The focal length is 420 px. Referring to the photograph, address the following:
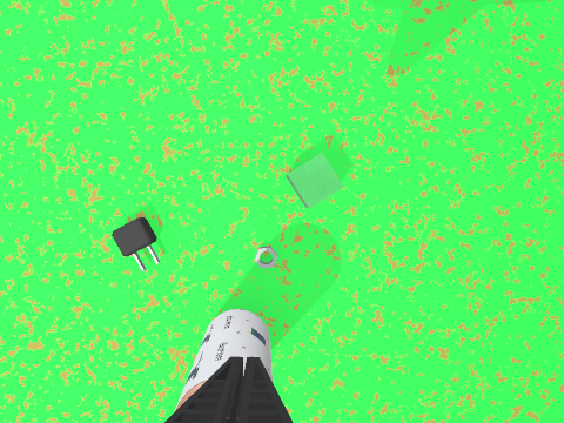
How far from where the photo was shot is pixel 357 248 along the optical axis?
0.347m

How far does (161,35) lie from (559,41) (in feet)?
1.029

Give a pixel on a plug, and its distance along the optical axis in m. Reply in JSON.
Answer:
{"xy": [135, 239], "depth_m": 0.317}

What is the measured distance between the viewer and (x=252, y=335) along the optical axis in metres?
0.289

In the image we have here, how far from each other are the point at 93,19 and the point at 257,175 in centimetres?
17.9

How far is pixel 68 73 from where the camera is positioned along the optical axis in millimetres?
329

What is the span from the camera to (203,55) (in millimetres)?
334

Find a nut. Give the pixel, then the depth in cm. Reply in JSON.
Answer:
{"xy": [269, 263], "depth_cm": 33.6}

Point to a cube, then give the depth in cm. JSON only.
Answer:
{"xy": [314, 181], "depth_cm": 31.2}

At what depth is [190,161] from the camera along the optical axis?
1.107ft

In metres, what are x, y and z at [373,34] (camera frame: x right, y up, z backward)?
(0.072, 0.139, -0.339)

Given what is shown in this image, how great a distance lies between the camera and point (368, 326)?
13.81 inches

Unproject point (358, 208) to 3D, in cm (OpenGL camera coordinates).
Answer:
(6.2, 0.2, -34.5)

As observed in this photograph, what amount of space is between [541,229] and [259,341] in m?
0.244

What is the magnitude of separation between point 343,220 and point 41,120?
25.5cm

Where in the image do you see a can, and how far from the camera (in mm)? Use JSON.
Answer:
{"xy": [227, 342], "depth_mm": 266}

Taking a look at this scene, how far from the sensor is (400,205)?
1.138ft

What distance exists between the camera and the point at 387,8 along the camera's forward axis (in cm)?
33.8
